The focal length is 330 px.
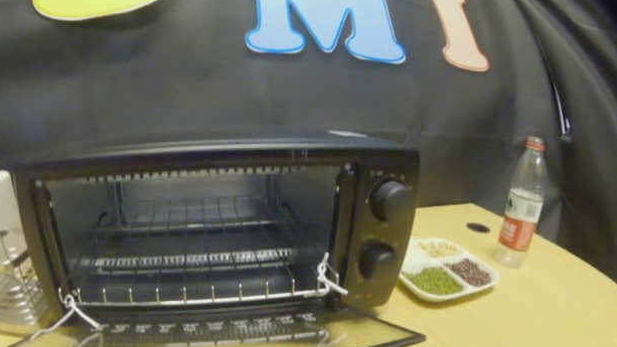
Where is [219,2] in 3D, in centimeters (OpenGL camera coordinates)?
(-13.0, 37.3, -51.7)

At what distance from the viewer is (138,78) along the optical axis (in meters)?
0.480

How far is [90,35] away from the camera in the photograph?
1.394 feet

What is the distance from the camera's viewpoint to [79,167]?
7.56 inches

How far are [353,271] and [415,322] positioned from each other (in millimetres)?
124

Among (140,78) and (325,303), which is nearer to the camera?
(325,303)

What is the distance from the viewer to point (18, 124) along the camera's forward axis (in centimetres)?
39.2

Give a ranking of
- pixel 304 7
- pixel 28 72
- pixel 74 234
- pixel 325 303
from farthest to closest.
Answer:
pixel 304 7
pixel 28 72
pixel 325 303
pixel 74 234

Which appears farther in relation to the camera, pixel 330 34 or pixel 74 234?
pixel 330 34

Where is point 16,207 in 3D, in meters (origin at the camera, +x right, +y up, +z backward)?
(-0.401, -0.041, -0.311)

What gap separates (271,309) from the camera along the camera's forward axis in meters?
0.293

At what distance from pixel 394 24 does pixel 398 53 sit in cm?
8.7

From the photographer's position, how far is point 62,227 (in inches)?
8.73

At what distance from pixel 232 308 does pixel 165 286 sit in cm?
7.8

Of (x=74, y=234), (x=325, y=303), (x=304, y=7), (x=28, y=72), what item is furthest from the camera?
(x=304, y=7)

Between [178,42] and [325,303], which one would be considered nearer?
[325,303]

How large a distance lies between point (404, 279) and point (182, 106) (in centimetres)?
46.4

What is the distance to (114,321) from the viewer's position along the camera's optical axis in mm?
235

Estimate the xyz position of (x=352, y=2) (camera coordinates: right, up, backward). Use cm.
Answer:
(13.7, 43.0, -62.8)

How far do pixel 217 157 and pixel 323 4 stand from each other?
555 mm

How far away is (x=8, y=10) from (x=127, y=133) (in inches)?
15.94

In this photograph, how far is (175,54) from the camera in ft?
1.639

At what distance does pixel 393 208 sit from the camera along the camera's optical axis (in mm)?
280
